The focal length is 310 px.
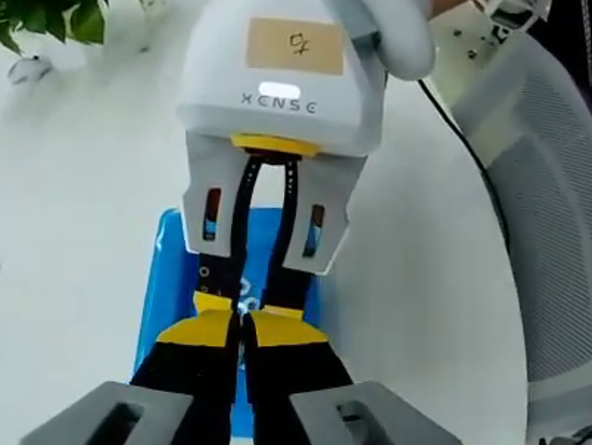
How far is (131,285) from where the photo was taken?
25.4 centimetres

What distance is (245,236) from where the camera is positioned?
6.44 inches

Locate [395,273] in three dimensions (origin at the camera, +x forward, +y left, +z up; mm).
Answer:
(275, -92, -48)

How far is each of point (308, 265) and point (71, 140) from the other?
0.38m

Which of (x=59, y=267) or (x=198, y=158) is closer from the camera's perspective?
(x=198, y=158)

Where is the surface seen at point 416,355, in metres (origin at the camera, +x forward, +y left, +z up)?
(0.239, -0.107, -0.117)

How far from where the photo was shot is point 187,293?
25.2cm

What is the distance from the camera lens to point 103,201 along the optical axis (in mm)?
293

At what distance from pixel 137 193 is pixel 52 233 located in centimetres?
11.4

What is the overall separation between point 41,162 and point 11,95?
29.1cm

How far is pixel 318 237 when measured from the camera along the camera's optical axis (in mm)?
156

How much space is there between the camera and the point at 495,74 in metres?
0.31

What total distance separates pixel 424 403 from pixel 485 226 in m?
0.19

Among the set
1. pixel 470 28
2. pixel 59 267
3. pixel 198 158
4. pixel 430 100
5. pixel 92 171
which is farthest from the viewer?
pixel 470 28

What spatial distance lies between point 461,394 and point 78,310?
14.03 inches

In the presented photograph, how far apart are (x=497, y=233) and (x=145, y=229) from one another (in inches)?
14.70

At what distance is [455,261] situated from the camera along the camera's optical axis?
0.924 ft

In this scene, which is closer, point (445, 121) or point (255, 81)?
point (255, 81)

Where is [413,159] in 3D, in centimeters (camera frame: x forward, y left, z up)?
(34.0, -13.8, 6.7)

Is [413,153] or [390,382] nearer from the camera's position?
[390,382]

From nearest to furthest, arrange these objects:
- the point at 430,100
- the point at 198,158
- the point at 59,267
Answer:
the point at 198,158 → the point at 59,267 → the point at 430,100

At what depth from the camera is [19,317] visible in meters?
0.22

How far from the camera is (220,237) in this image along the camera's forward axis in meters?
0.15
